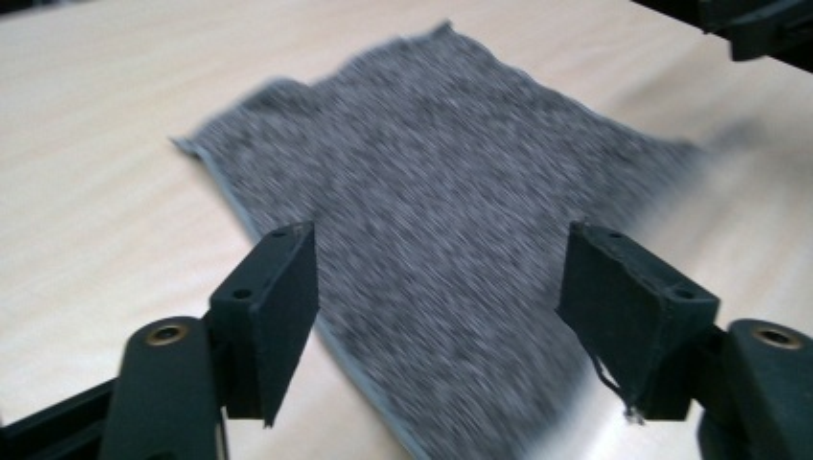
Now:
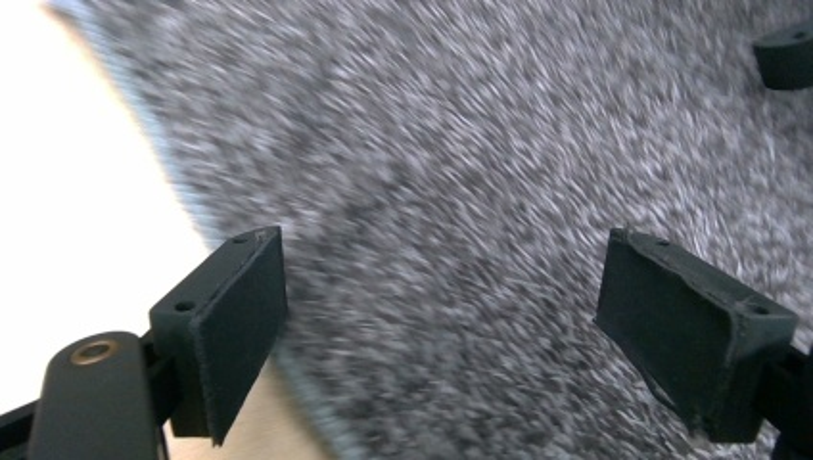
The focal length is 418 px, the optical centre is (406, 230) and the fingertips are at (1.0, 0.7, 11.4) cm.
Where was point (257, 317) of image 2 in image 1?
[298, 308]
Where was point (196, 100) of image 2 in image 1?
[262, 197]
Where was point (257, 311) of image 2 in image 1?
[298, 302]
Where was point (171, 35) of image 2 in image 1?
[246, 162]
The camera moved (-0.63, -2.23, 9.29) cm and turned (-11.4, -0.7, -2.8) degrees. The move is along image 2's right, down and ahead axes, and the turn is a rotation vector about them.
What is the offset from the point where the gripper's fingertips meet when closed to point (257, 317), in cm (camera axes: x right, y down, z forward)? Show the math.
In image 1: (298, 308)
Lens distortion: small
With the camera's turn undone = (298, 308) rotated by (11.4, 0.7, 2.8) degrees = (303, 219)
Parallax in y = 219 − 317 = -98 px
Pixels from centre = 219 − 230 = -11 px
Depth = (focal length × move down − pixels from centre × move ahead) ÷ parallax = (418 × (-2.23) − (-11) × 9.29) ÷ (-98) = (-932.14 − (-102.19)) ÷ (-98) = -829.95 ÷ (-98) = 8.5 cm
Right of the camera = (x − centre x) × depth ÷ focal length = (257 − 406) × 8.5 ÷ 418 = -3.0 cm
Down from the camera = (y − centre y) × depth ÷ focal length = (317 − 230) × 8.5 ÷ 418 = 1.8 cm
Offset = (right, down, depth) − fingertips = (-3.0, 1.8, 8.5) − (1.0, 0.7, 11.4) = (-4.0, 1.1, -2.9) cm
Between the fingers? maybe
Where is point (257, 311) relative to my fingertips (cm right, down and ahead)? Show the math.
In image 1: (298, 302)
Lens distortion: small
With the camera's turn undone = (298, 302) rotated by (11.4, 0.7, 2.8) degrees = (303, 213)
Parallax in y = 213 − 311 = -98 px
Pixels from centre = 213 − 230 = -17 px
Depth = (focal length × move down − pixels from centre × move ahead) ÷ parallax = (418 × (-2.23) − (-17) × 9.29) ÷ (-98) = (-932.14 − (-157.93)) ÷ (-98) = -774.21 ÷ (-98) = 7.9 cm
Right of the camera = (x − centre x) × depth ÷ focal length = (257 − 406) × 7.9 ÷ 418 = -2.8 cm
Down from the camera = (y − centre y) × depth ÷ focal length = (311 − 230) × 7.9 ÷ 418 = 1.5 cm
Offset = (right, down, depth) − fingertips = (-2.8, 1.5, 7.9) − (1.0, 0.7, 11.4) = (-3.8, 0.8, -3.5) cm
Between the fingers? maybe
